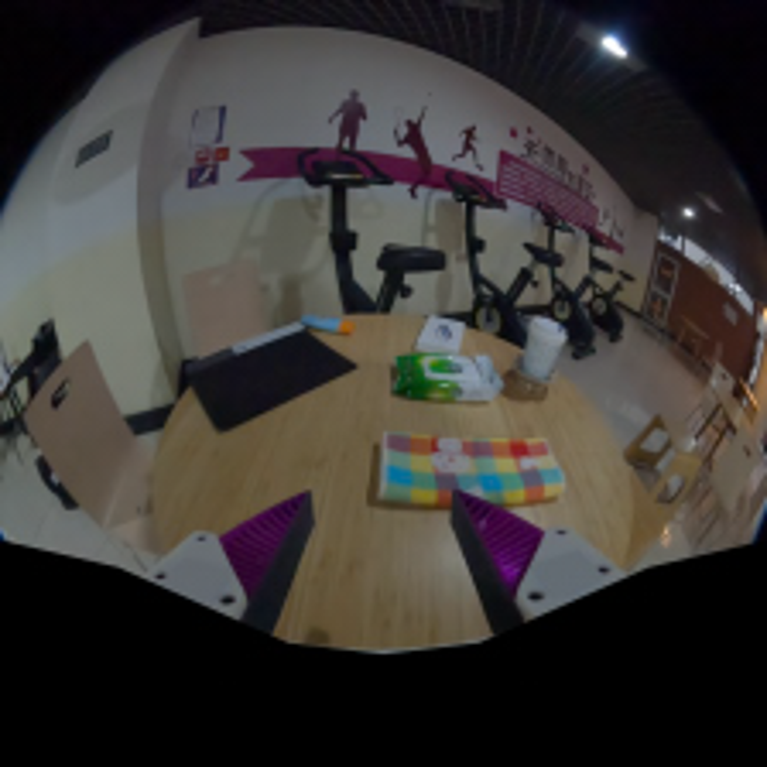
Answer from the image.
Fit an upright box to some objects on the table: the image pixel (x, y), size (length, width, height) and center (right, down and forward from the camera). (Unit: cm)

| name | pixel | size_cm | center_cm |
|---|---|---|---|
| colorful checkered cloth | [429, 470] | [28.1, 11.9, 2.8] | [13.6, 13.0, 41.8] |

